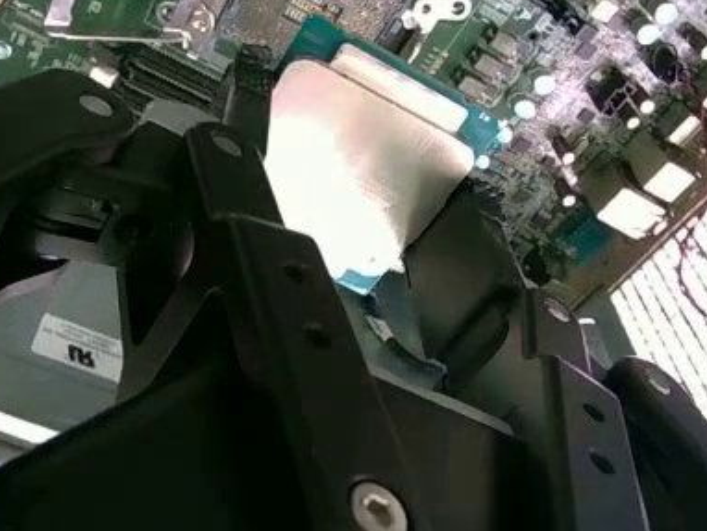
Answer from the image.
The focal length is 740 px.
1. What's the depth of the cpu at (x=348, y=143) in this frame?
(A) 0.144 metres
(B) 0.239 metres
A
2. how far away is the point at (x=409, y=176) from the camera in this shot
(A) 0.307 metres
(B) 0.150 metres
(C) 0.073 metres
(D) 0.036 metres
B
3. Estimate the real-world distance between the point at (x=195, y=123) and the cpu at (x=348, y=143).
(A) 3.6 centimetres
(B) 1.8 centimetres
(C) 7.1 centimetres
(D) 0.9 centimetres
A
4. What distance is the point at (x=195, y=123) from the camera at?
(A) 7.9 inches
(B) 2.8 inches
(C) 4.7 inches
C
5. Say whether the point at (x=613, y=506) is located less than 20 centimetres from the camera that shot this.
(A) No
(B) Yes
B
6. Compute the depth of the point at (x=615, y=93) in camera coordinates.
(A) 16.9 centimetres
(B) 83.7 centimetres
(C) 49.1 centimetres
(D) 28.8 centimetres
D
